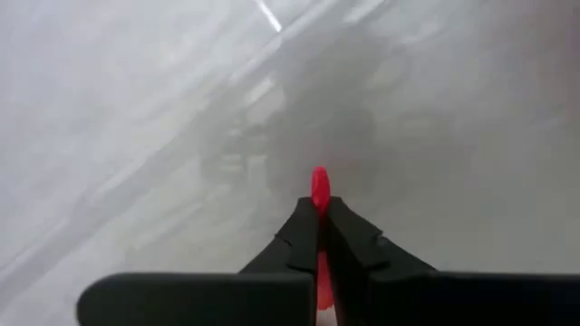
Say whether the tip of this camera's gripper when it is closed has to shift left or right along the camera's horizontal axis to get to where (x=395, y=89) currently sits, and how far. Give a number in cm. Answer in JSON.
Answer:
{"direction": "right", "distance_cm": 2.7}

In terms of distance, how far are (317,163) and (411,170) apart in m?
0.037

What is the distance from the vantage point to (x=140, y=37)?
104mm

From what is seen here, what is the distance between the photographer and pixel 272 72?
0.106 meters

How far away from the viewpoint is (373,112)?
109 mm

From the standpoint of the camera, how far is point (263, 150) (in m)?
0.114

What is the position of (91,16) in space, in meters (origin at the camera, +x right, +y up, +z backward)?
(-0.071, 0.053, -0.103)

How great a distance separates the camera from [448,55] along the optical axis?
0.102 m

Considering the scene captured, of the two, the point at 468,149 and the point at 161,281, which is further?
the point at 468,149

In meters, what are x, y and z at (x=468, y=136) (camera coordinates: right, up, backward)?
(0.066, 0.011, -0.109)

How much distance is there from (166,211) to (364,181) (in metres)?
0.083

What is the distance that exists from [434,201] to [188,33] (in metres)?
0.113

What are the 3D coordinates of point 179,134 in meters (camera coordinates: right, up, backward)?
(-0.044, 0.012, -0.114)

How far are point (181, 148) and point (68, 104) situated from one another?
46 millimetres

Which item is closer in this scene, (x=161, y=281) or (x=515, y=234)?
(x=161, y=281)

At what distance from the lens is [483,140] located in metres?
0.110

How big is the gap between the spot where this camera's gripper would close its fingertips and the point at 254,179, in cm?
3.0

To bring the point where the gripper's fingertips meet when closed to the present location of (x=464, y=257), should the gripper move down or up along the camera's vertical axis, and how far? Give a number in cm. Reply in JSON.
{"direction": "down", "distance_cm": 2.0}

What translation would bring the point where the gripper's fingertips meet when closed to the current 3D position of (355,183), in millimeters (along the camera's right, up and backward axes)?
(15, 12, -8)

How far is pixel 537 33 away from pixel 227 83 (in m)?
0.109

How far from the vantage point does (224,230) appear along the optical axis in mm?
125

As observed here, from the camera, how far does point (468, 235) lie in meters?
0.121

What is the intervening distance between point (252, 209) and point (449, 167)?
0.263 feet

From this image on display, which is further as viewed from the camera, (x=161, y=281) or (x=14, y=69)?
(x=14, y=69)

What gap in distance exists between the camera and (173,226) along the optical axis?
0.414 feet
